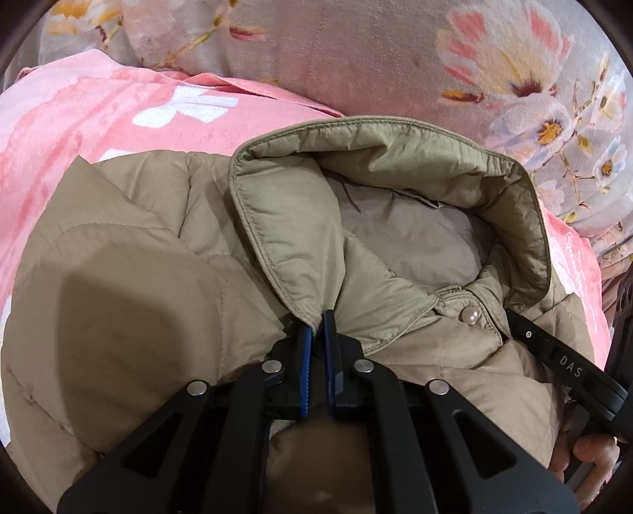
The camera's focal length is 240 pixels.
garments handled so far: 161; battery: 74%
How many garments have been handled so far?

161 garments have been handled so far.

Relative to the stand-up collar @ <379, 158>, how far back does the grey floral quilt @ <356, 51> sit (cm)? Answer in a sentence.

It's 4.8 cm farther away.

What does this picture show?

A black gripper is at the collar of a padded khaki jacket lying on pink and floral bedding.

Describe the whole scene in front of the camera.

A puffy khaki-green jacket with a raised collar lies on pink bedding with white shapes on it, and a greyish fabric with a flower print is behind it. The black jaws of a gripper reach in from the bottom and meet at the jacket near its collar. At the right edge, some fingers and a black tool part marked "DAS" can be seen.

